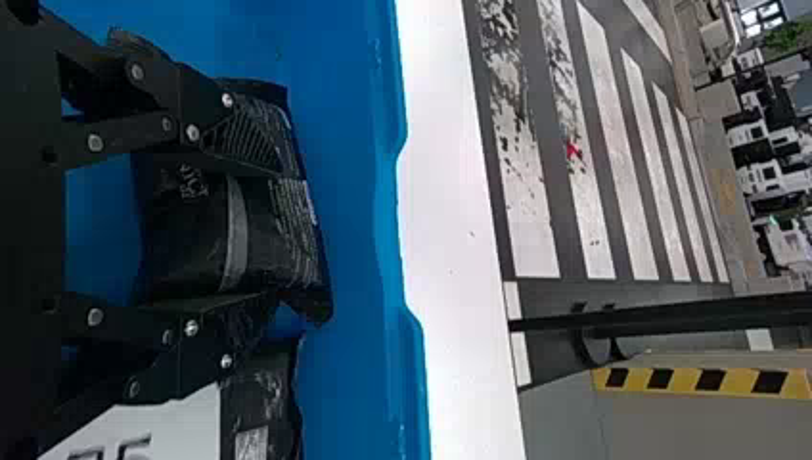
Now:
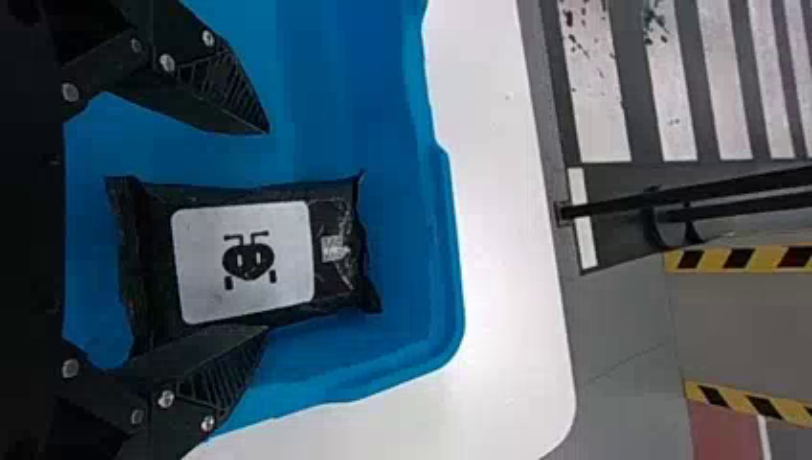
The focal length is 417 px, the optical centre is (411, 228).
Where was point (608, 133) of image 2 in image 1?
[539, 249]
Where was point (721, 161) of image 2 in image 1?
[634, 281]
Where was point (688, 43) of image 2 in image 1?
[602, 176]
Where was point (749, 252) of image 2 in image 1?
[669, 372]
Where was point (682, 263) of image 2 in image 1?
[610, 381]
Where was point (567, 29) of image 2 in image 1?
[503, 153]
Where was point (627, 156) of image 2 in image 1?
[556, 272]
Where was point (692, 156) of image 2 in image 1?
[611, 275]
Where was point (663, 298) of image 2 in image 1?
[594, 417]
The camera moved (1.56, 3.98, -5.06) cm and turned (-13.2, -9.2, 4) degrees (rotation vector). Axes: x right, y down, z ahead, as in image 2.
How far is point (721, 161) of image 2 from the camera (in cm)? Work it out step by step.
In image 1: (634, 281)
Lens distortion: small
With the camera's turn undone = (634, 281) rotated by (13.2, 9.2, -4) degrees = (730, 165)
Disparity in x = 730 - 721 = 9 px, too small to triangulate
Depth by eye ≈ 261.5 cm
